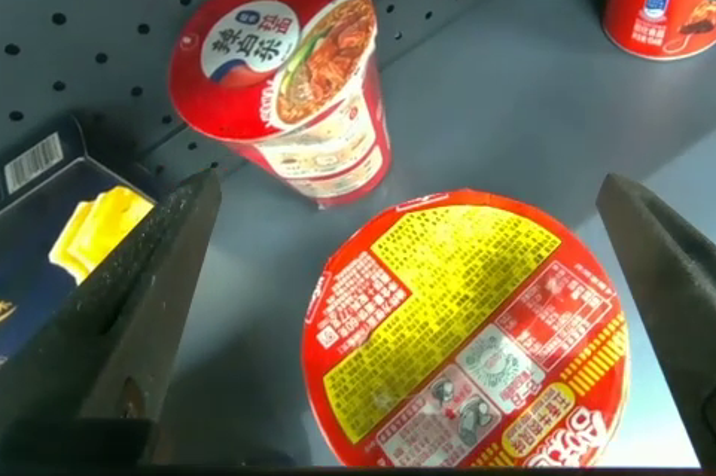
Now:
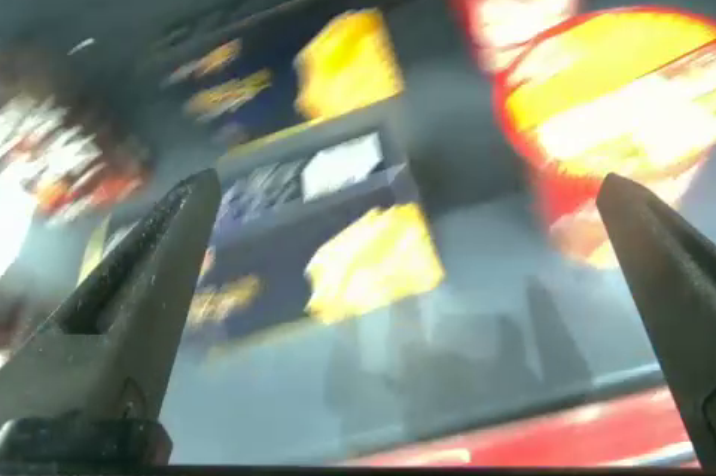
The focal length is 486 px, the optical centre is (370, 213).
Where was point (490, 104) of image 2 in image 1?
hidden
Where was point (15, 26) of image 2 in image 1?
out of view
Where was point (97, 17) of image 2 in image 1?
out of view
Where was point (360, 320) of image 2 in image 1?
hidden
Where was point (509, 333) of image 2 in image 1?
[258, 271]
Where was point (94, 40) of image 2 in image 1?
out of view
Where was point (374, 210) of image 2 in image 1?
[80, 203]
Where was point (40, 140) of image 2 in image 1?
out of view
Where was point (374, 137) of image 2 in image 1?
[54, 139]
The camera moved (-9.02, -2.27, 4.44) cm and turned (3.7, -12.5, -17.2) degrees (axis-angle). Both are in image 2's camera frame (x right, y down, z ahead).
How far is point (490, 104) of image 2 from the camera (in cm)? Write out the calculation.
In image 1: hidden, so can't triangulate
Depth by eye ~ 36.4 cm
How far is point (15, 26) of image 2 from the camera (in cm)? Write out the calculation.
In image 1: out of view, so can't triangulate
Depth by eye ~ 42.6 cm
